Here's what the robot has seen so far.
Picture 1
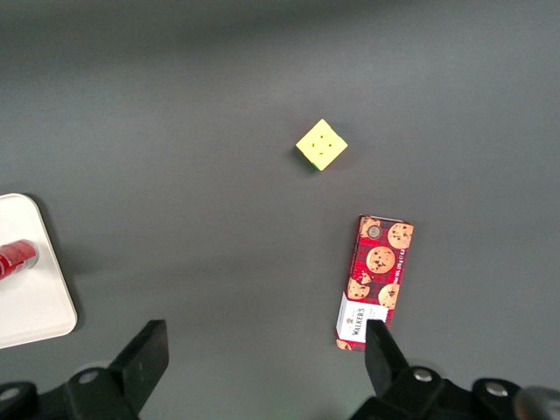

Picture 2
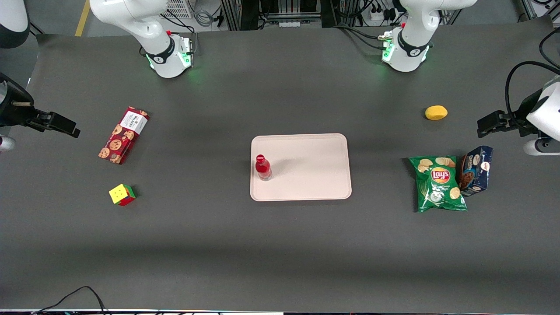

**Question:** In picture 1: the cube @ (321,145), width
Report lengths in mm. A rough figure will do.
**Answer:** 58 millimetres.

